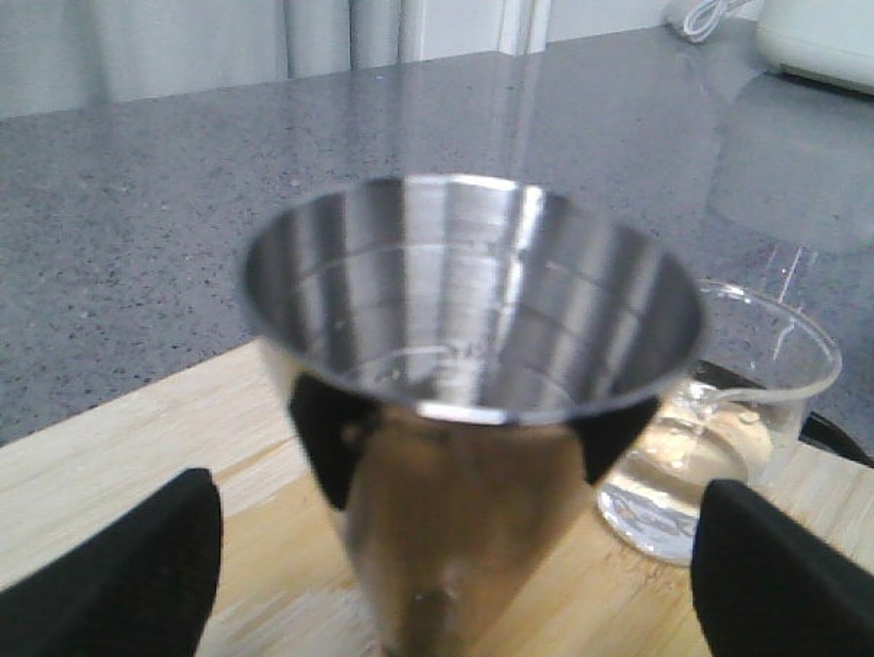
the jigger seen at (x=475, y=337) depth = 100 millimetres
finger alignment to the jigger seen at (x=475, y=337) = 2 millimetres to the right, 34 millimetres up
